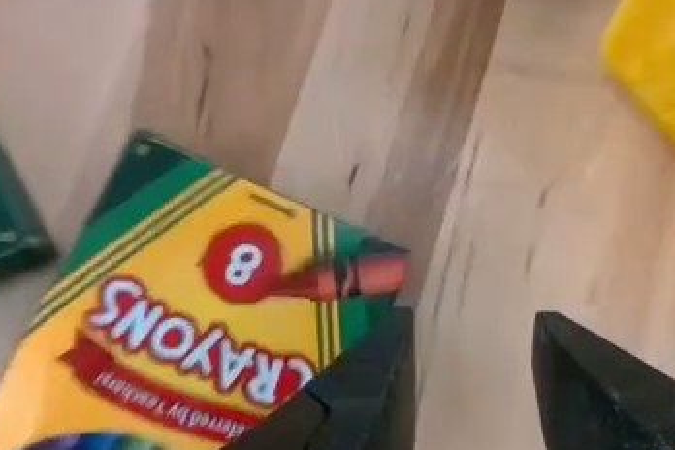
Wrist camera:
need to line the fingers up with the crayon box located at 200,330, which way, left or right? Tell me briefly. Left, no doubt.
What is the forward (approach-axis) distance from the jaw tips to the crayon box located at 200,330? [m] Tell me briefly. Estimated 0.025m.
